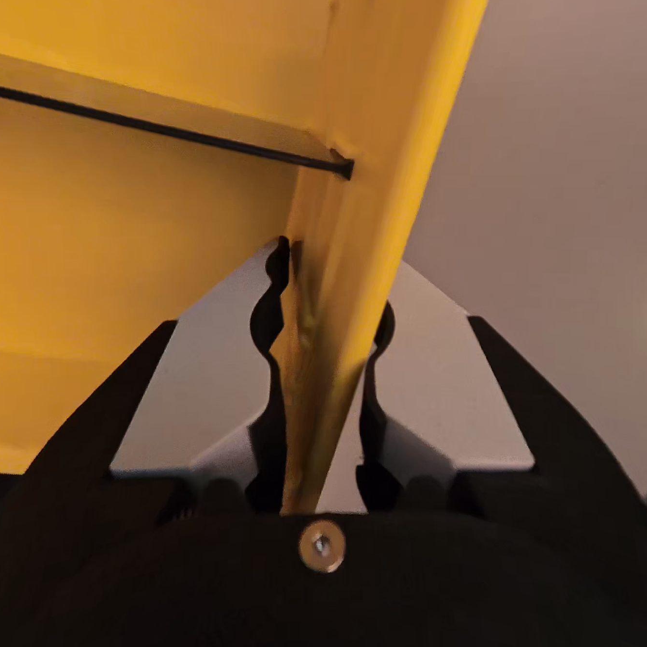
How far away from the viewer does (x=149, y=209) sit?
16.2cm

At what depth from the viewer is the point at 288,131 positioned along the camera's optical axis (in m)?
0.127

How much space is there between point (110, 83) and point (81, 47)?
2.0cm

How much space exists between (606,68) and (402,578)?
19.6cm

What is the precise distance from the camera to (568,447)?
0.070m

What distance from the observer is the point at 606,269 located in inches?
7.75

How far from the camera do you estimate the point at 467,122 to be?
0.153m

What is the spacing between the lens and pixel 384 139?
0.078 m

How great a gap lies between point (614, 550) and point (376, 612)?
3.5 cm

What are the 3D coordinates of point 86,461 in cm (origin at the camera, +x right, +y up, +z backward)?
(-3.9, -2.2, -6.9)

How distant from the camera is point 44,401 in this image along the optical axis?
0.599 feet

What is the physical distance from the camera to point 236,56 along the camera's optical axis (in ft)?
0.439

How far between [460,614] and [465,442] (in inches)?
1.03

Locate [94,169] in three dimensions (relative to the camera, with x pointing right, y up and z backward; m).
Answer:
(-0.093, 0.064, -0.152)

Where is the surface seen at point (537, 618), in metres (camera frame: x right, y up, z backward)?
(0.024, -0.033, -0.049)

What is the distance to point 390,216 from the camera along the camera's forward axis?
0.076 metres
